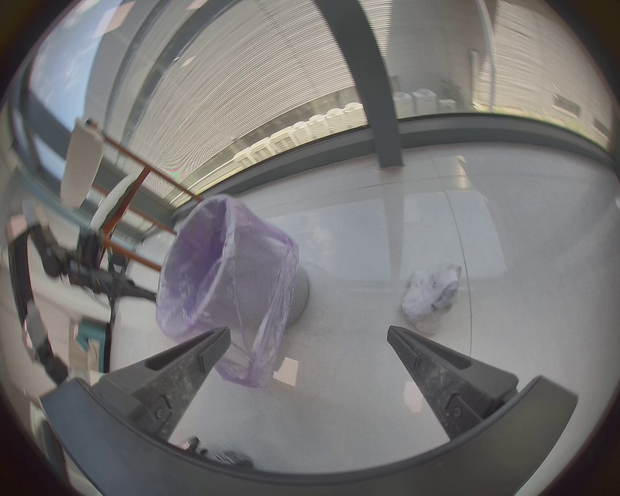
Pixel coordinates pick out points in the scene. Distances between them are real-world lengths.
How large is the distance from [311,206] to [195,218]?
29.5 cm

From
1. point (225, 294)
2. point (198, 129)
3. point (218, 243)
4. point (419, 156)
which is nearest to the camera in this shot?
point (225, 294)

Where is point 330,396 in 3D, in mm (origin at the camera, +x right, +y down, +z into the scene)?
(41, 272, 245)

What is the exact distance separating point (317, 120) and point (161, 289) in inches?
23.08

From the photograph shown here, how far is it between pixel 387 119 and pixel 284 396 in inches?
24.06

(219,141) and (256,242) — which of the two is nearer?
(256,242)

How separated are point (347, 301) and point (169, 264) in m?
0.355

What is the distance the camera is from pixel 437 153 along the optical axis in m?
0.328

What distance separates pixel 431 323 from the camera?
0.225 m

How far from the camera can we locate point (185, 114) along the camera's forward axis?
15.97 inches

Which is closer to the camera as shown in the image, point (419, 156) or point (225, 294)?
point (225, 294)

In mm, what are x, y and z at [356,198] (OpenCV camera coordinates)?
(119, -125, 397)

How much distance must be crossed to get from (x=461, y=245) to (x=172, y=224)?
1.554m

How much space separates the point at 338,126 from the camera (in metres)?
0.445

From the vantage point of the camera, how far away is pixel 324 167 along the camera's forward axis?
49.9 centimetres

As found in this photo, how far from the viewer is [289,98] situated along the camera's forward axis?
0.379 meters

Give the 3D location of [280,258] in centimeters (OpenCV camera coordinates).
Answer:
(-3.7, 1.3, 21.7)

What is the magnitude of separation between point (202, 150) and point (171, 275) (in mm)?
588

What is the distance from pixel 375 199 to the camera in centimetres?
36.9

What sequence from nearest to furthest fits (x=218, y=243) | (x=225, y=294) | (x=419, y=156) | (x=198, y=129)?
1. (x=225, y=294)
2. (x=218, y=243)
3. (x=419, y=156)
4. (x=198, y=129)

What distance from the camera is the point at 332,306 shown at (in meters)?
0.328

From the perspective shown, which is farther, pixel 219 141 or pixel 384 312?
pixel 219 141

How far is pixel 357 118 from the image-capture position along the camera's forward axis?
1.339ft
